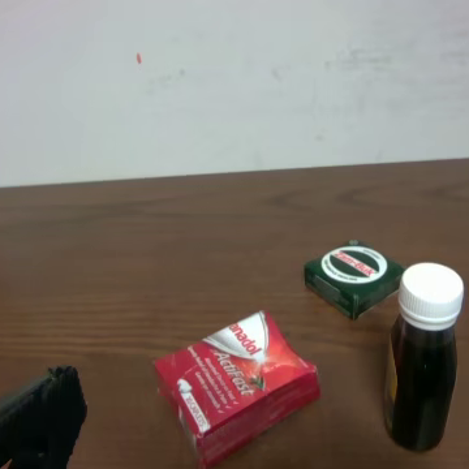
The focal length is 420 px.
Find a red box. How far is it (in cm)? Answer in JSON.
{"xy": [236, 379], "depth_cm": 26.3}
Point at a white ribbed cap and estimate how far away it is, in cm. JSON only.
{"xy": [430, 284], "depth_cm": 20.7}
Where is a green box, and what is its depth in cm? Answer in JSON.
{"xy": [352, 275], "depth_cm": 35.7}
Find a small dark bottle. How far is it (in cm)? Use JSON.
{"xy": [421, 366], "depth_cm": 21.7}
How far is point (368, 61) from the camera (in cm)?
54.5
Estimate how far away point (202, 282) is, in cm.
41.2
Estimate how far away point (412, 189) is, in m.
0.54
